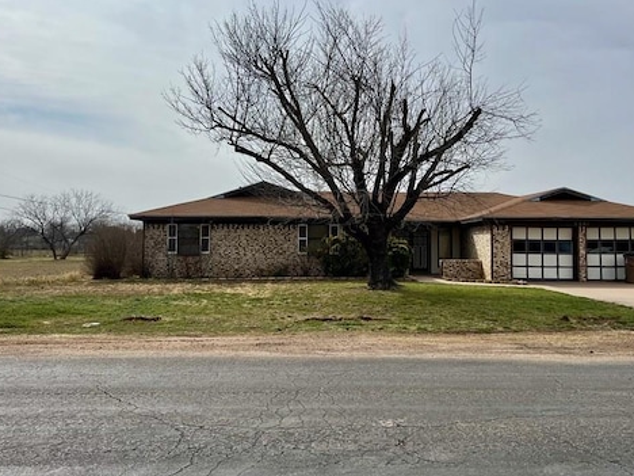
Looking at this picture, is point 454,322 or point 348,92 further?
point 348,92

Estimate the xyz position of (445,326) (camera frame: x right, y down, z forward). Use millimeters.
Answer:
(2618, 1792, 13396)

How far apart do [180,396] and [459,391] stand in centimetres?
307

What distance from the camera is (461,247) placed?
32379 millimetres

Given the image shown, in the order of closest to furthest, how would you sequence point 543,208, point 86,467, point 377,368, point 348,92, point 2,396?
point 86,467 → point 2,396 → point 377,368 → point 348,92 → point 543,208

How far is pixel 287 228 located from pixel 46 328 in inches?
693

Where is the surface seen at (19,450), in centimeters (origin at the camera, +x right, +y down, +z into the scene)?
(-234, 167, 528)

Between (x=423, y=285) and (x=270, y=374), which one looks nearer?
(x=270, y=374)

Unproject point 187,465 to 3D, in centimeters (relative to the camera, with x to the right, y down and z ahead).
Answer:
(-95, 167, 491)

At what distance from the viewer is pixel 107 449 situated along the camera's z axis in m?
5.29

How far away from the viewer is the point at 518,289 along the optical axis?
72.2 ft

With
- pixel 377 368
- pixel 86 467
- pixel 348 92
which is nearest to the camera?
pixel 86 467

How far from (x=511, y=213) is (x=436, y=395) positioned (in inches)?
833

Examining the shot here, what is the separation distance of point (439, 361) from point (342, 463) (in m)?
4.68

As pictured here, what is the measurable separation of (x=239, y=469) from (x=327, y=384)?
116 inches

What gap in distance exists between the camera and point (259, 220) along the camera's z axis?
29.5m

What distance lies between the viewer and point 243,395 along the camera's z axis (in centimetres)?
714

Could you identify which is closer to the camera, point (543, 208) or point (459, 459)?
point (459, 459)

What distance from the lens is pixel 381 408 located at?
658 centimetres

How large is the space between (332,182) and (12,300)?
942 centimetres

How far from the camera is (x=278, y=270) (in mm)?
29658

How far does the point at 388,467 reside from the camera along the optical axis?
4.90 m

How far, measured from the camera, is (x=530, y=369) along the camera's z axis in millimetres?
8780
